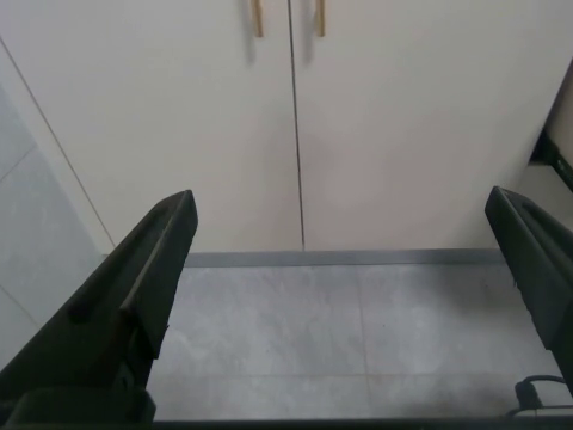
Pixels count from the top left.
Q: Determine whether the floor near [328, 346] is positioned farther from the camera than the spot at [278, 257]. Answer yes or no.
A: No.
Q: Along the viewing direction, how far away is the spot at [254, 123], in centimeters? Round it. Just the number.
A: 66
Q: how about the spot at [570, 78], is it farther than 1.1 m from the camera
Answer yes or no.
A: No.
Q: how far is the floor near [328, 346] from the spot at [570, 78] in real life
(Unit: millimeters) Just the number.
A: 674
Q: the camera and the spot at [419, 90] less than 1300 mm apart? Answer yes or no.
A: Yes.
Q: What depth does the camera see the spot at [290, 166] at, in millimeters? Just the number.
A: 716
